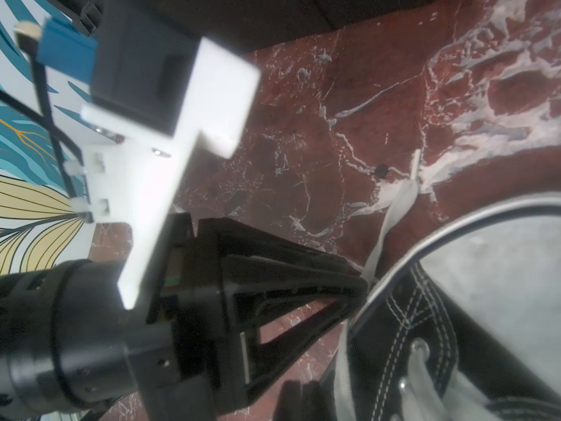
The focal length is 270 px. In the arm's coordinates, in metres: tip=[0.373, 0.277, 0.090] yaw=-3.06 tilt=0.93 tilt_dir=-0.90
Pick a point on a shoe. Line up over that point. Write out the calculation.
Shoe: at (511, 359)
Going straight down, the gripper lands at: (359, 373)
Gap right in the image ≈ 0.061 m
Gap up in the image ≈ 0.012 m
Image right, in the arm's axes = (cos(yaw), sin(yaw)) = (cos(-3.06), sin(-3.06)) = (-0.997, -0.082)
Image up, in the arm's axes = (-sin(yaw), cos(yaw)) = (0.082, -0.997)
Move = gap right × image right + gap up × image up = 0.061 × (-0.997, -0.082) + 0.012 × (0.082, -0.997) = (-0.060, -0.017) m
Target = tip + move = (0.373, 0.277) + (-0.060, -0.017) = (0.313, 0.260) m
Length of the move = √((-0.060)² + (-0.017)²) = 0.062 m
Already lined up (within 0.02 m)? 0.062 ≥ 0.02, so no
